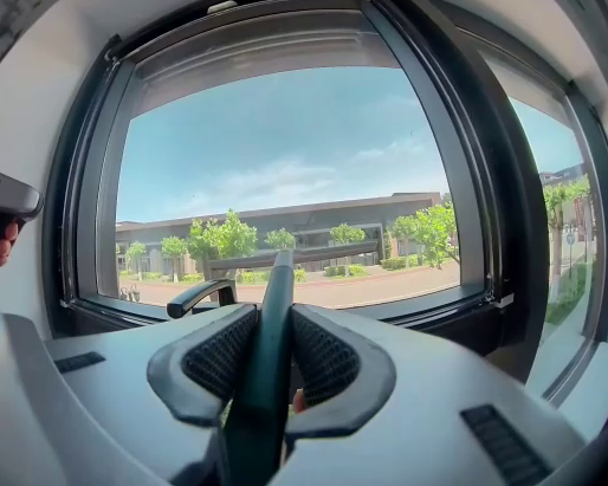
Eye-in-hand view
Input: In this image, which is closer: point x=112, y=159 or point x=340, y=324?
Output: It looks like point x=340, y=324 is nearer.
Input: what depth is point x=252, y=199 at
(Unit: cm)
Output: Point x=252, y=199 sits about 30.4 centimetres away.
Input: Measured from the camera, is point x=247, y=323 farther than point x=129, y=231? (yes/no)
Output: No
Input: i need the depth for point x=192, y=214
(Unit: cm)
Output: Its depth is about 30.4 centimetres.
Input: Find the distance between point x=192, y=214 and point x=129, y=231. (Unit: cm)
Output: Roughly 18.9 centimetres.
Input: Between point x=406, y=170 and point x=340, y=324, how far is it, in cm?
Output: approx 32.0 centimetres
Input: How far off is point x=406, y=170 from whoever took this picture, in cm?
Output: 29.7 centimetres.
